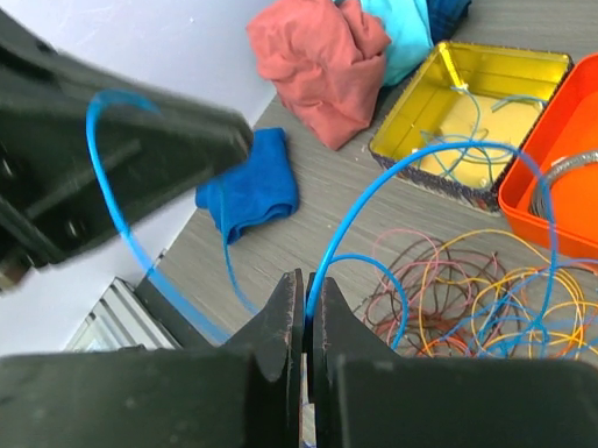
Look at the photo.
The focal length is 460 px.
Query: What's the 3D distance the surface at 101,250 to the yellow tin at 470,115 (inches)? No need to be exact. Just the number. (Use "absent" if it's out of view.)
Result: 24
